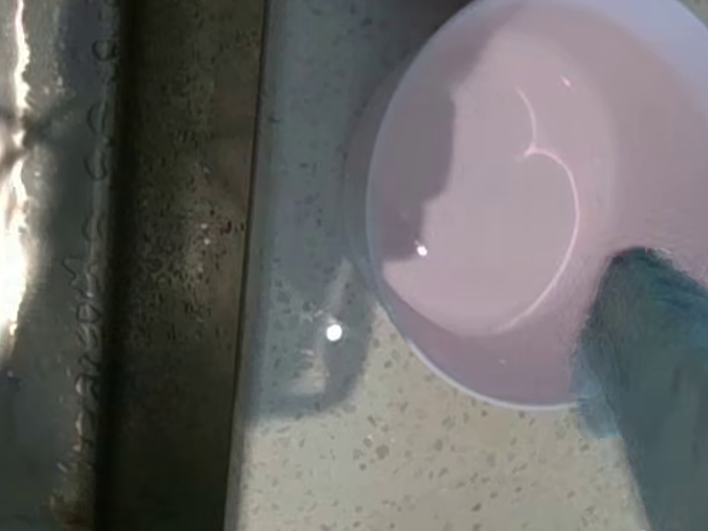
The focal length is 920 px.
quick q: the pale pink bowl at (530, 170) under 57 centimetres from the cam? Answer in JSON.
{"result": true}
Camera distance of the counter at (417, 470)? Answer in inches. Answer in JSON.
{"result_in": 12.4}
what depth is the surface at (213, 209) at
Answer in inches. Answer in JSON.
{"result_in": 12.9}
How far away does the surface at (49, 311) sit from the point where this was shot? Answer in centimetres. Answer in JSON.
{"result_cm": 46.6}
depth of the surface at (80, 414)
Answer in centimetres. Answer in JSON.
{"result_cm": 47.7}
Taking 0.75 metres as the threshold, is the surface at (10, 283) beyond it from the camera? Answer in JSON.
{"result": false}
